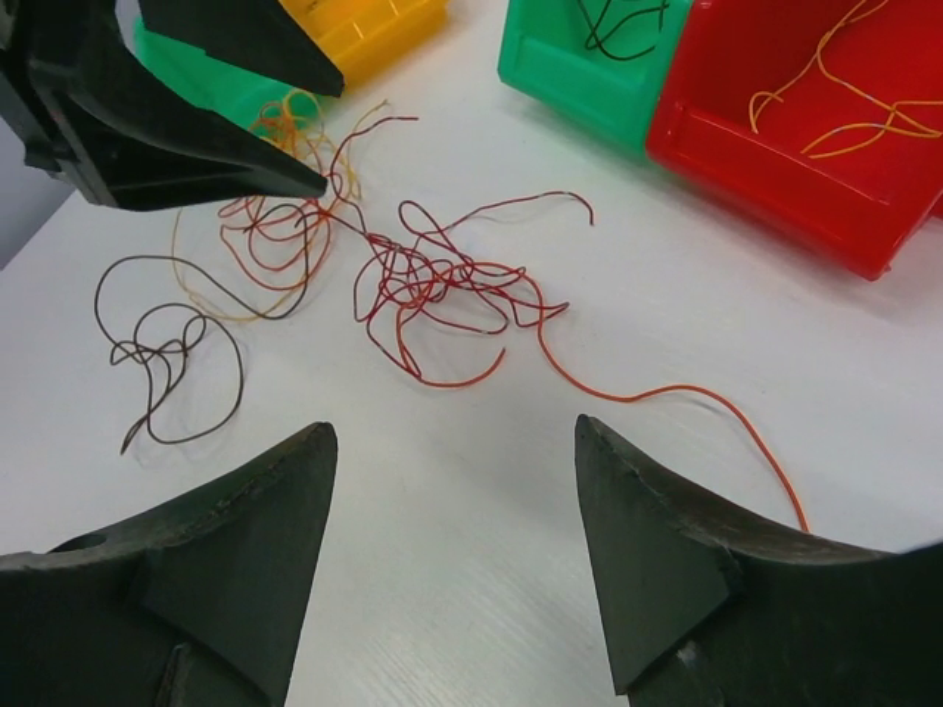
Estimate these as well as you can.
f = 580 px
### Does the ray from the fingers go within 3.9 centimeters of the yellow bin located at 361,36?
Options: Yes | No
No

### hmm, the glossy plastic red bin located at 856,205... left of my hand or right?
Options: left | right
right

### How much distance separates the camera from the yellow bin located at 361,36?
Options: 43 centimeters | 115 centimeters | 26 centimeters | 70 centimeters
43 centimeters

